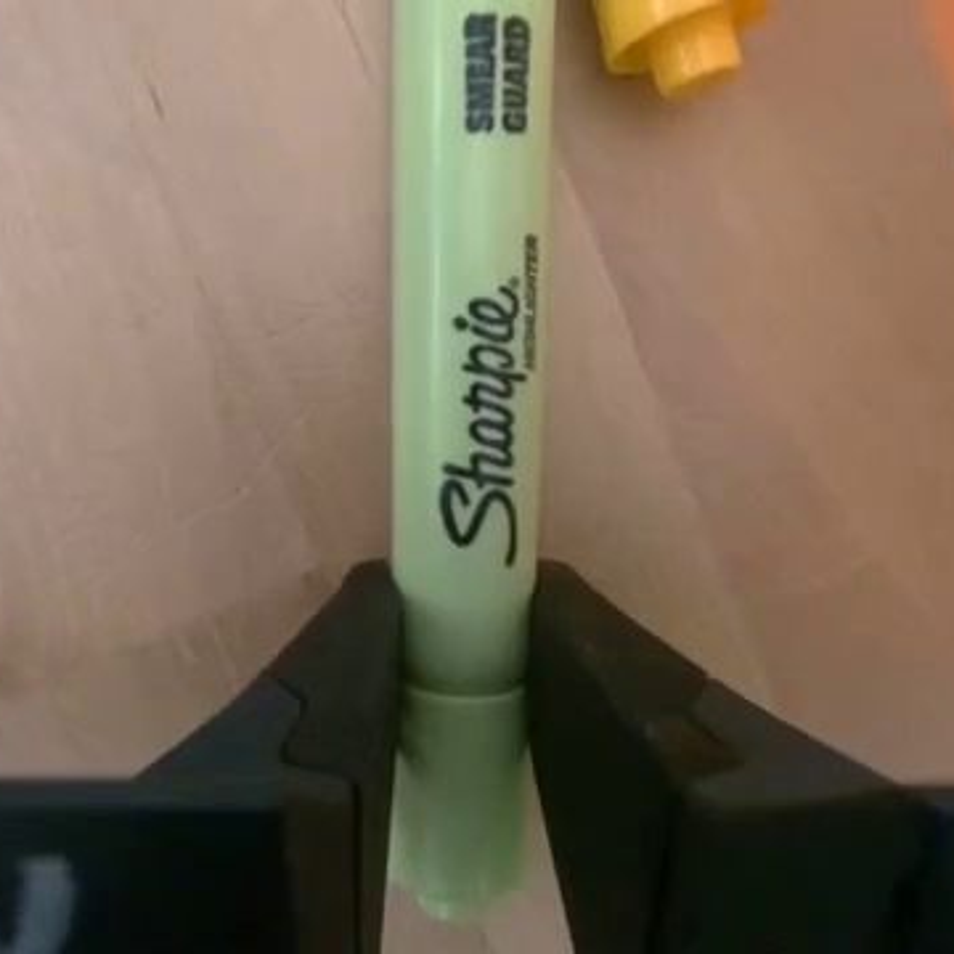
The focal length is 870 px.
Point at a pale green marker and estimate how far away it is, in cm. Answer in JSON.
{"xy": [475, 49], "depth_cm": 9.0}
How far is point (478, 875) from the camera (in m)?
0.10
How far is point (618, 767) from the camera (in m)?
0.07
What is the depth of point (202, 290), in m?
0.11
